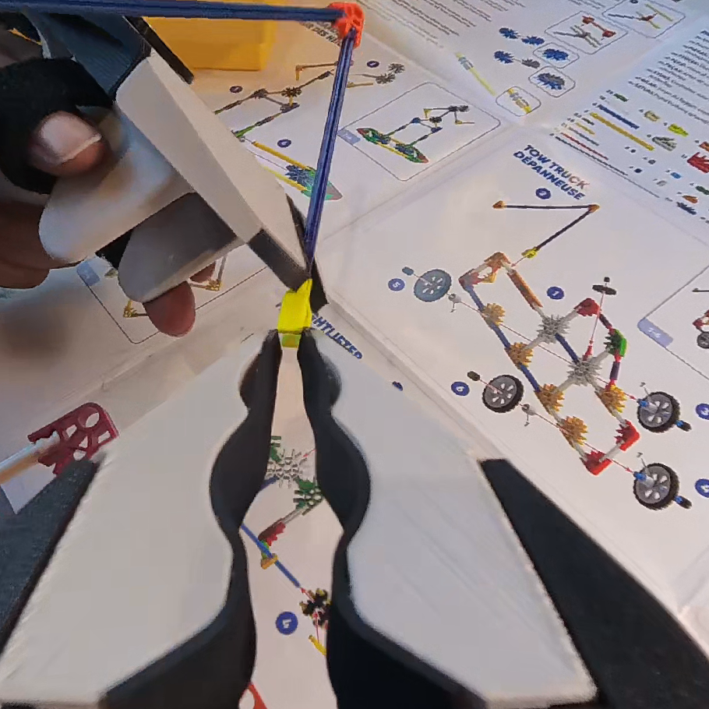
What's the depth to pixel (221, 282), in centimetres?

26.9 centimetres.

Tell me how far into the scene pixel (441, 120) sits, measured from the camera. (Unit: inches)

13.1 inches.

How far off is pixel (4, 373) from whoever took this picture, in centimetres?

23.8 centimetres.

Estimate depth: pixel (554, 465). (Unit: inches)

8.7 inches.

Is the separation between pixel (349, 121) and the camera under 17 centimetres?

No.

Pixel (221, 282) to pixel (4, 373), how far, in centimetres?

9.5 centimetres.

